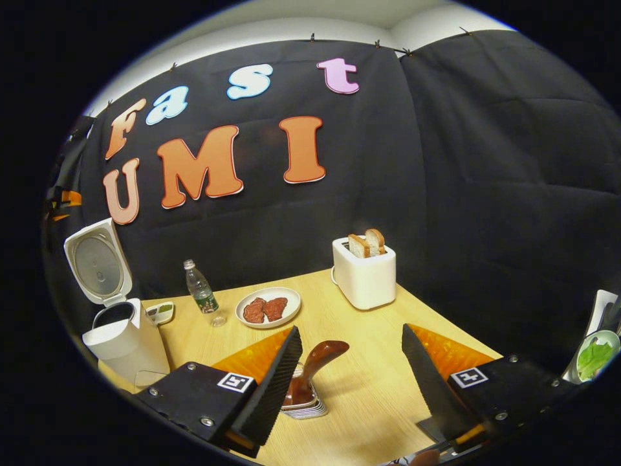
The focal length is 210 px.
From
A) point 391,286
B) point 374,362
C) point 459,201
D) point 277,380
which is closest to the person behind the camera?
point 277,380

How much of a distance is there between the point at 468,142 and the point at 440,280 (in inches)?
27.47

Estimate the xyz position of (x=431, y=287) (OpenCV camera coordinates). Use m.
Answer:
(0.576, 0.299, 0.841)

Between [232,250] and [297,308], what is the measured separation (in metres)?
0.399

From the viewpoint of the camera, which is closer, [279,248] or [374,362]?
[374,362]

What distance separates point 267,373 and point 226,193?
2.425ft

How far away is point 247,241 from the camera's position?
2.540 feet

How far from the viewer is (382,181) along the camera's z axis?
0.794m

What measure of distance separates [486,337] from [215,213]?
49.40 inches

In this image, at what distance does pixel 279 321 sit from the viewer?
0.473 m

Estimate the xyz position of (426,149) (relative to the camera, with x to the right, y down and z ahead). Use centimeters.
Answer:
(50.0, -43.3, 75.0)

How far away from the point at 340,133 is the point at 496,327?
1108 millimetres

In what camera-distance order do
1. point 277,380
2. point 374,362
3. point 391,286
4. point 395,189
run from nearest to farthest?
point 277,380 → point 374,362 → point 391,286 → point 395,189

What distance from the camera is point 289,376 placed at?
10.2 cm

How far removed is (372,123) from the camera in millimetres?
726

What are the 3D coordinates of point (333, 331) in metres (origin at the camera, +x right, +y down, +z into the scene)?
(0.044, 0.256, 0.424)

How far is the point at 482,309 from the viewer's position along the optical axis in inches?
22.28

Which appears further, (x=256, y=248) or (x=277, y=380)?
(x=256, y=248)

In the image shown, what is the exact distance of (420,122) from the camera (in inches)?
28.65

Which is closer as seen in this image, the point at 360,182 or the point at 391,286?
the point at 391,286

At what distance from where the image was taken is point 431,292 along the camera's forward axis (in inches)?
33.15

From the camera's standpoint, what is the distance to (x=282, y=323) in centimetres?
48.0

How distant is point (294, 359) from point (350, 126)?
2.802 ft
